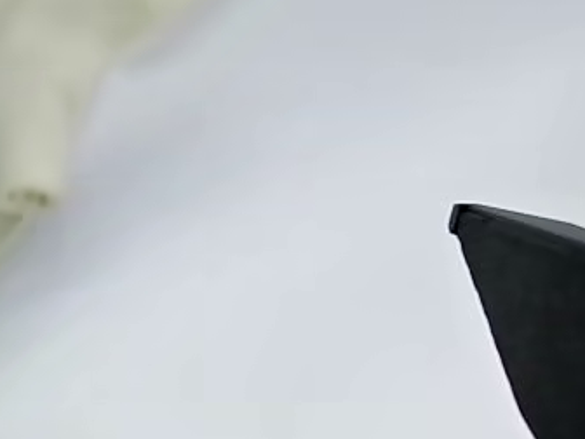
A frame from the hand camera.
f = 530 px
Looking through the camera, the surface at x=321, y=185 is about 21cm away.
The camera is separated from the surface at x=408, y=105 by 22cm.
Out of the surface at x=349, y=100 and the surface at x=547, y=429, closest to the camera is the surface at x=547, y=429.
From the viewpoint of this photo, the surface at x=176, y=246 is 19cm away.
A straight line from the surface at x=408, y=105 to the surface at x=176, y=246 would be 11cm long.
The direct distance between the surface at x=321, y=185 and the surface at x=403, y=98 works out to 5cm.
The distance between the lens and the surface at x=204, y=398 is 19cm.
